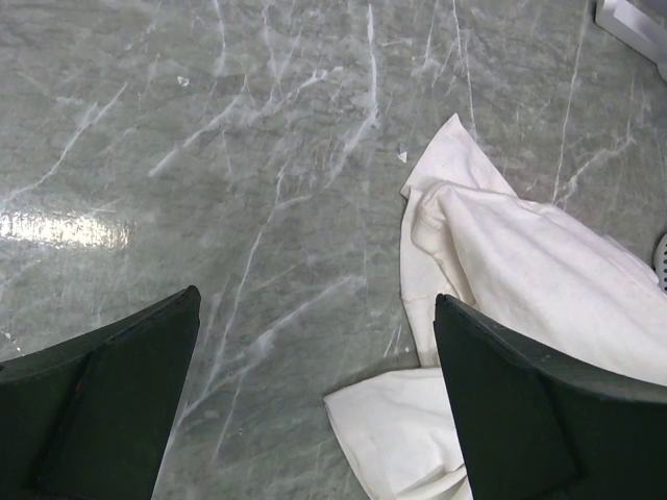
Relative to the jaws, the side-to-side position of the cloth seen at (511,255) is 13.9 centimeters to the right.
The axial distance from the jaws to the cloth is 11.2 centimeters.
